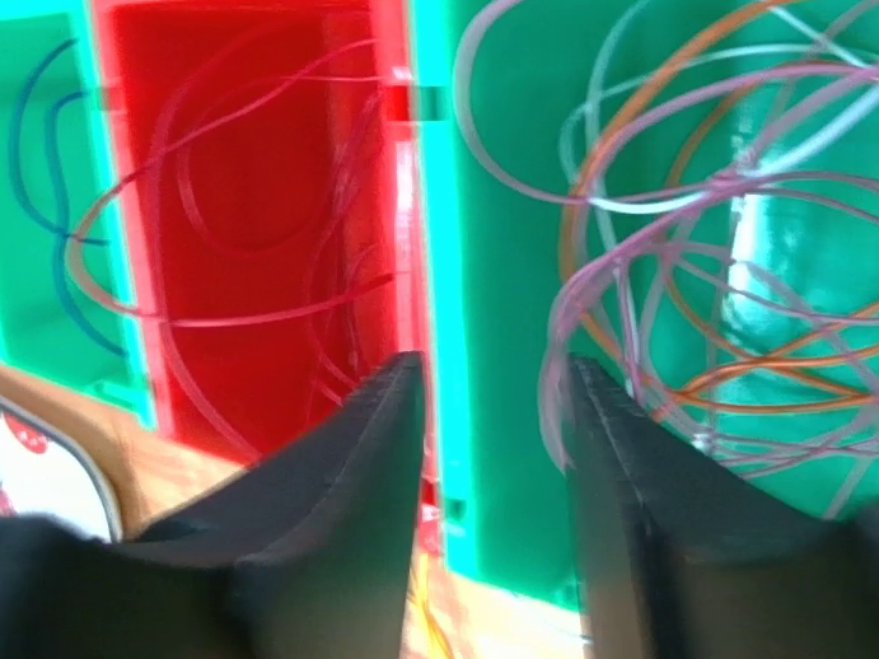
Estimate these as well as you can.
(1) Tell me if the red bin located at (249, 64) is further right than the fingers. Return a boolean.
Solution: False
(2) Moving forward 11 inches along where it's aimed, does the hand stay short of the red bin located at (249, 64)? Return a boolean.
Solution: False
